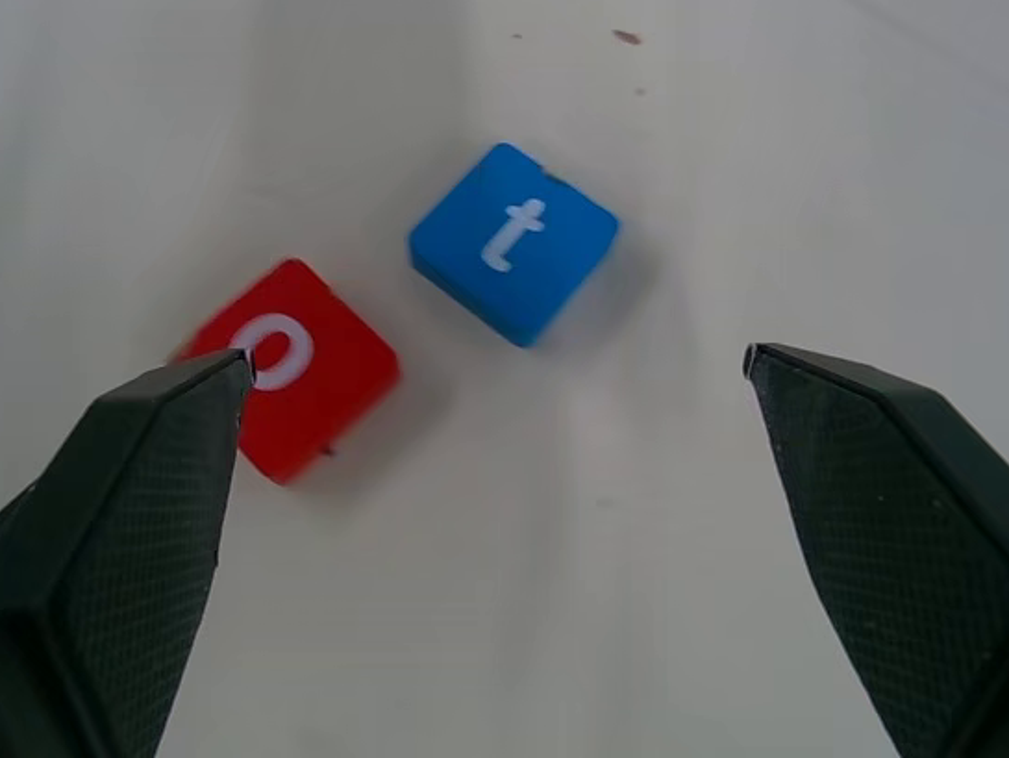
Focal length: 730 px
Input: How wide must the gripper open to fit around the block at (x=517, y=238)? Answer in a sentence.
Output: Measured across, the block at (x=517, y=238) comes to 3.4 cm.
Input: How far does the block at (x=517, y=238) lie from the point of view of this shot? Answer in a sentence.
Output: The image puts the block at (x=517, y=238) at a depth of 15.6 cm.
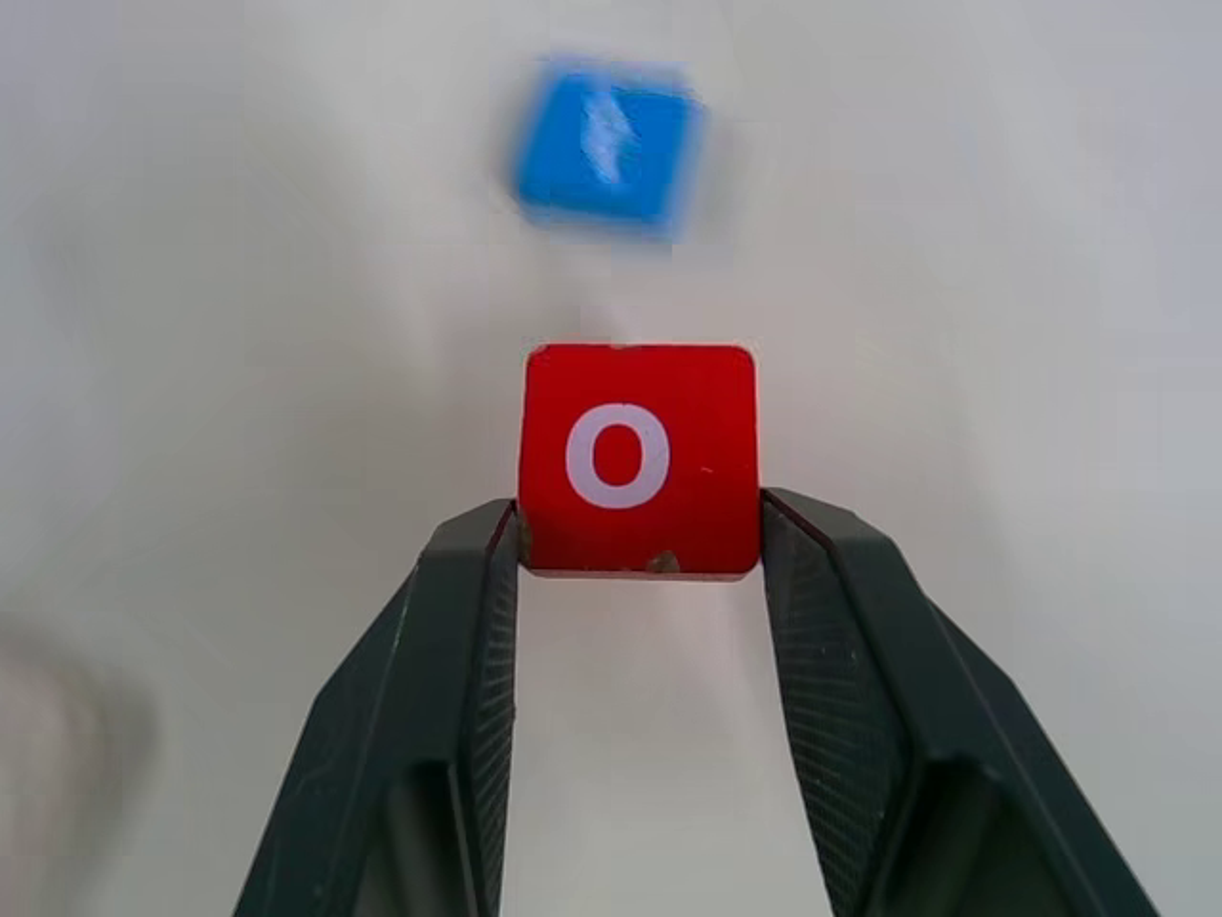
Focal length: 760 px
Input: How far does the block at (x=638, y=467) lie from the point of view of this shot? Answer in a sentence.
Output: The image puts the block at (x=638, y=467) at a depth of 10.1 cm.
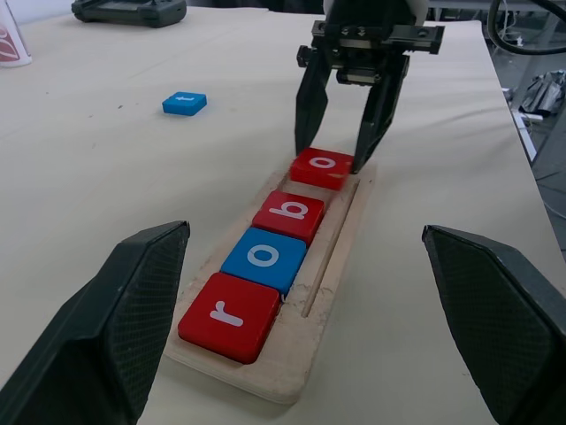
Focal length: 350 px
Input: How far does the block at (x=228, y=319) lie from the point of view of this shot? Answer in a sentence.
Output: The image puts the block at (x=228, y=319) at a depth of 12.5 cm.
